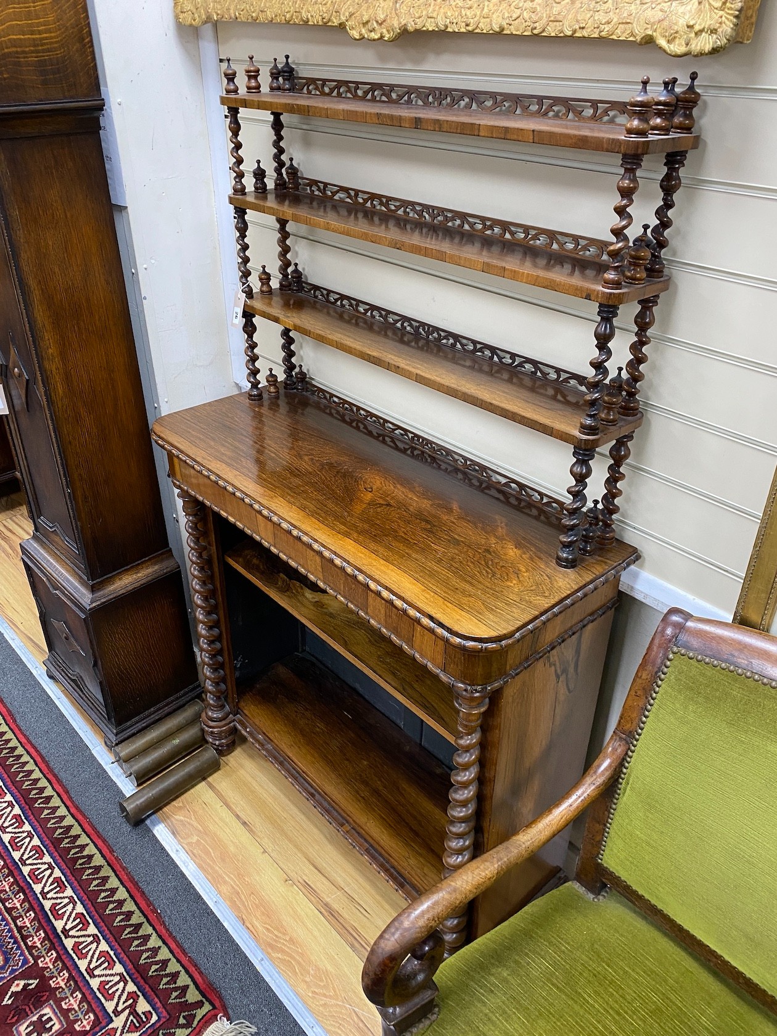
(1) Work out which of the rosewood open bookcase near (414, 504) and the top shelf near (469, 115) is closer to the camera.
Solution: top shelf
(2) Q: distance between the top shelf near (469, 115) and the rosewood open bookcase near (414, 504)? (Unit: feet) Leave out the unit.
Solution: 1.9
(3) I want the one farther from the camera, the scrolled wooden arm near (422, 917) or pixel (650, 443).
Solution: pixel (650, 443)
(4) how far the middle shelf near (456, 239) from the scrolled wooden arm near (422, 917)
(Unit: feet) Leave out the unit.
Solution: 3.1
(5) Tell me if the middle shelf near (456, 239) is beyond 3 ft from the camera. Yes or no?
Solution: Yes
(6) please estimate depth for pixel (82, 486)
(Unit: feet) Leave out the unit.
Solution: 6.7
